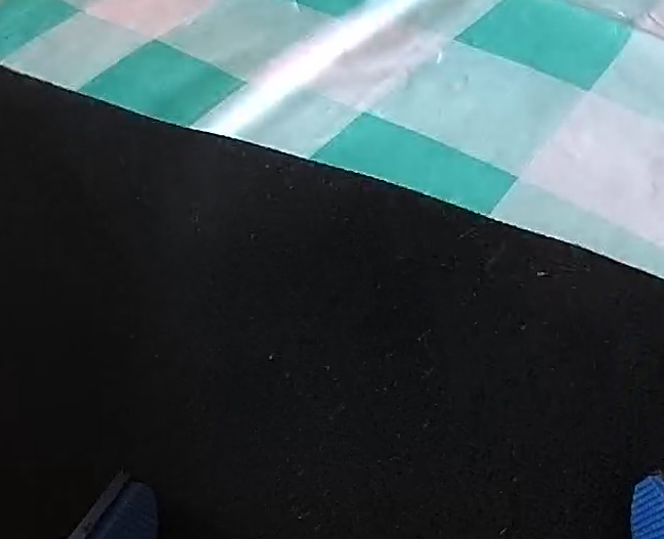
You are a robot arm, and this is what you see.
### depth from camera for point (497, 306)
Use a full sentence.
Looking through the camera, point (497, 306) is about 5.2 in away.

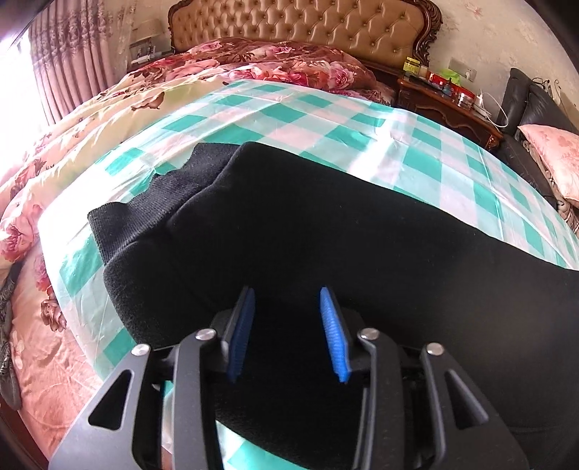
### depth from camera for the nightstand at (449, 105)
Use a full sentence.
Looking through the camera, the nightstand at (449, 105) is about 24.9 in away.

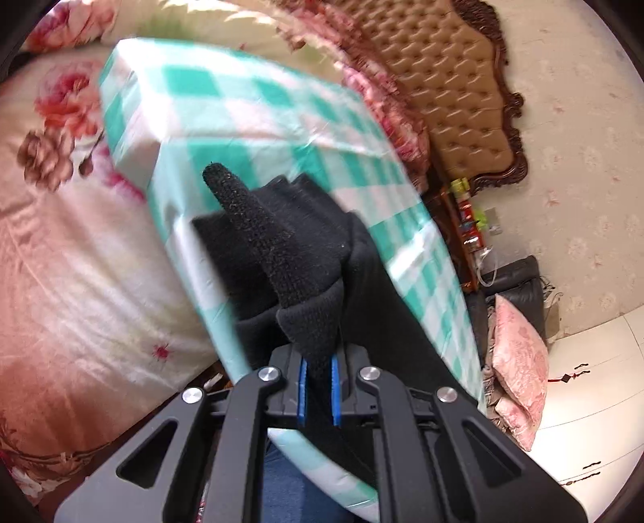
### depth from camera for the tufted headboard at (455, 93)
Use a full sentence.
Looking through the camera, the tufted headboard at (455, 93) is about 39.6 in away.

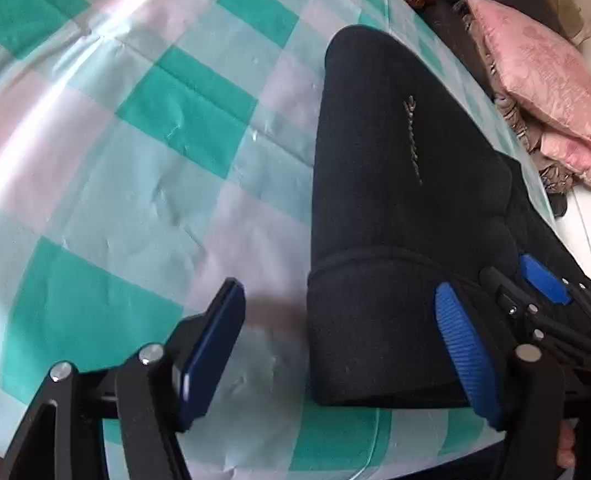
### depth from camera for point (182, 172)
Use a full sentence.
Looking through the camera, point (182, 172) is about 5.1 in away.

